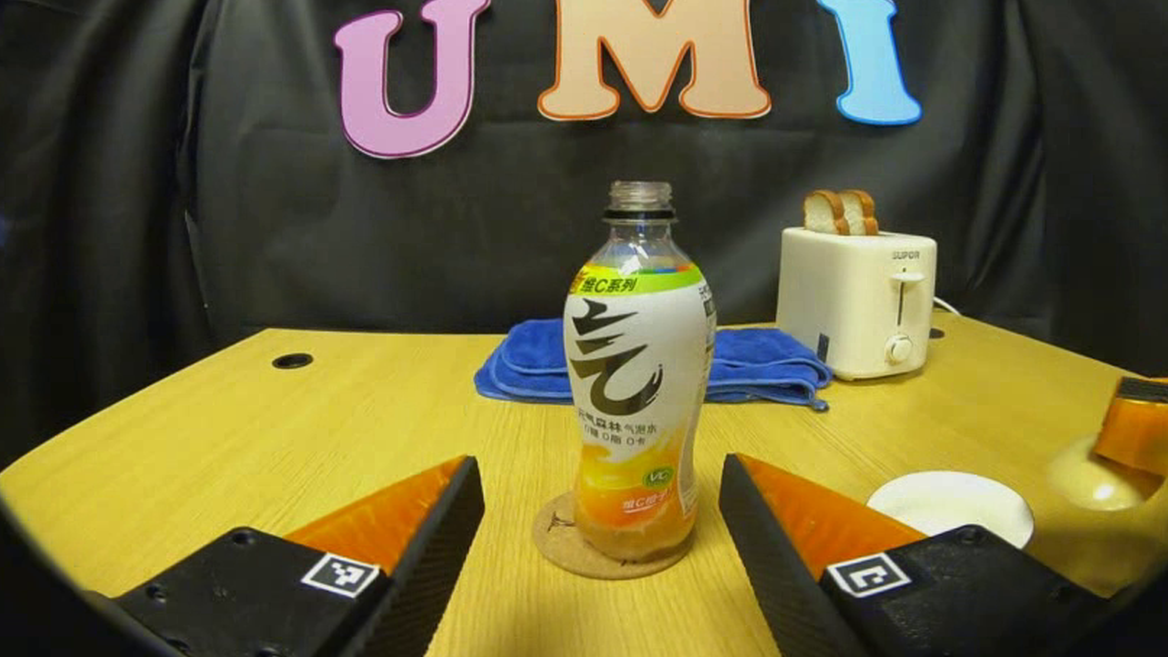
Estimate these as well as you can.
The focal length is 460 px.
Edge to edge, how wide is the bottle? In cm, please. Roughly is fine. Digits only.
5
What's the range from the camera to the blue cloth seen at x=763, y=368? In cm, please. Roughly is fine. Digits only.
41
